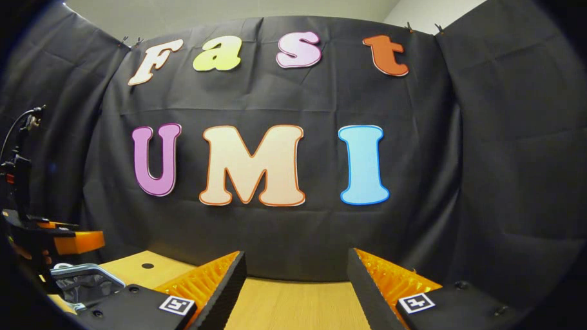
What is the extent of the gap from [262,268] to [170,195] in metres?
0.478

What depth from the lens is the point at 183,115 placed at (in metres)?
0.748

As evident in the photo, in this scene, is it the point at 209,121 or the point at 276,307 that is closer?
the point at 276,307

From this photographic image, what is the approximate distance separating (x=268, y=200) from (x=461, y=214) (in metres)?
0.851

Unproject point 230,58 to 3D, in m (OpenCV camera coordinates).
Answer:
(-0.294, -0.559, 0.811)

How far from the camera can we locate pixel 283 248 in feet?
2.277

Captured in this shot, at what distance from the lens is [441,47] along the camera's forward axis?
0.743m

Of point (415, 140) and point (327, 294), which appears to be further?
point (415, 140)

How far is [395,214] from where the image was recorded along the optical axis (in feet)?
2.273

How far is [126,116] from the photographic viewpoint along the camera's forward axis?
738 mm

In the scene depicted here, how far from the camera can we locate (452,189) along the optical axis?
2.305 feet

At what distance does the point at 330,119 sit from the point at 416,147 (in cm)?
37.1

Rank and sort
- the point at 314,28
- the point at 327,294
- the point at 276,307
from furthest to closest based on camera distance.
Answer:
the point at 314,28, the point at 327,294, the point at 276,307

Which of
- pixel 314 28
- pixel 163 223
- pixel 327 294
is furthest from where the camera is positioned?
pixel 314 28

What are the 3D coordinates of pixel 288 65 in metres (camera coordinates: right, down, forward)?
(-0.025, -0.486, 0.798)

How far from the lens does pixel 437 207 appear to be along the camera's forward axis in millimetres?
700

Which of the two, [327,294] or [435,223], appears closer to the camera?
[327,294]

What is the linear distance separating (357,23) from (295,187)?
3.277ft

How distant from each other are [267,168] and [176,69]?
72.7 centimetres

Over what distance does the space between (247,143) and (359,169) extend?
1.389 ft

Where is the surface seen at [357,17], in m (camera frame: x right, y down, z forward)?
(0.771, -2.057, 1.838)

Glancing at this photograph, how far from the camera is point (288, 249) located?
69.3 centimetres

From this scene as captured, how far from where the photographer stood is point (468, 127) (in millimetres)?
661
